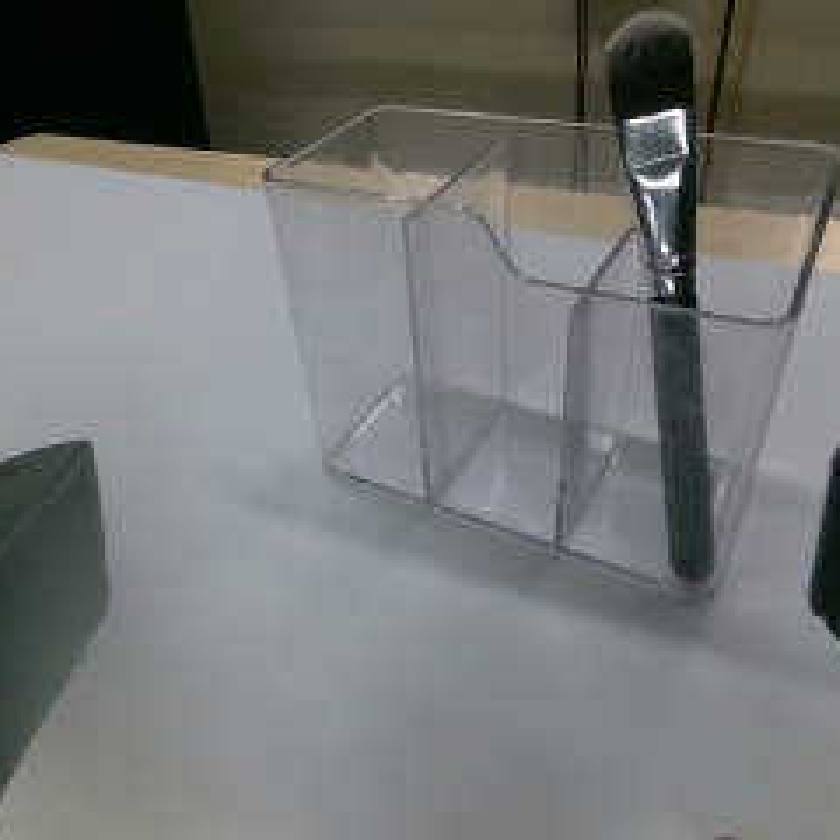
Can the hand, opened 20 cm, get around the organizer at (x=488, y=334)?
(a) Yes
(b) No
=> a
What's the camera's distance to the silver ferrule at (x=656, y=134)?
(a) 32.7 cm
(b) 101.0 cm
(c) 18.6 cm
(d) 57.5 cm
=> c
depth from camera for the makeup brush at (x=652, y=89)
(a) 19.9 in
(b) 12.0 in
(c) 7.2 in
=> c
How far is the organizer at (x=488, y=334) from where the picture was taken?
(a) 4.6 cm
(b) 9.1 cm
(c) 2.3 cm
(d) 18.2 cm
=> d
